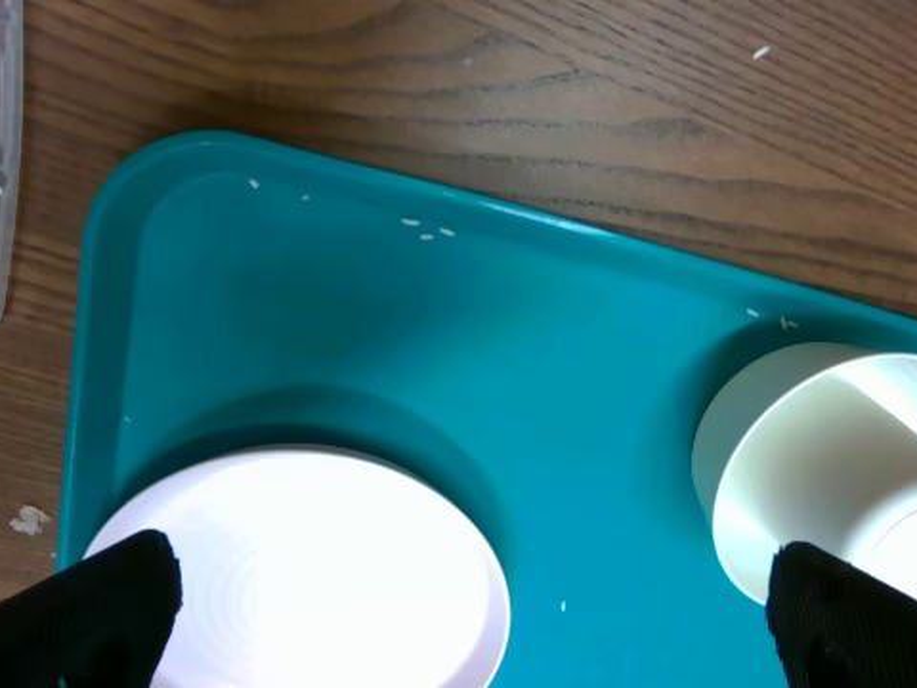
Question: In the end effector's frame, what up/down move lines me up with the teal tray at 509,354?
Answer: 1.8 in down.

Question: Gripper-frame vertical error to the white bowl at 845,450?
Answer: 2.3 in down.

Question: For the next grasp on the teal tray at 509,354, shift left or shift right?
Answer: Right.

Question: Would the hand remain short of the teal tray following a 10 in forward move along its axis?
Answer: No.

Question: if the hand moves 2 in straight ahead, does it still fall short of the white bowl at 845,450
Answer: Yes.

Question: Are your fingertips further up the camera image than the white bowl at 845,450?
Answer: No.

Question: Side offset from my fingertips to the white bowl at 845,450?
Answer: 5.2 in right.

